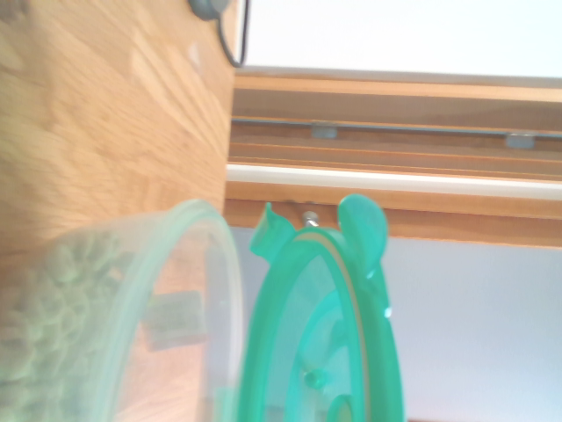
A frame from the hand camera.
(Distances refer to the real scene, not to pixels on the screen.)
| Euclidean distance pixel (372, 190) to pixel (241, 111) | 0.5 meters |
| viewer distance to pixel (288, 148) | 1.6 meters |
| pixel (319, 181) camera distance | 1.7 meters |
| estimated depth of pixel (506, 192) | 1.7 meters |
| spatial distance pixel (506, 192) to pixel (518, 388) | 0.6 meters |
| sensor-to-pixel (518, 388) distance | 1.7 meters |
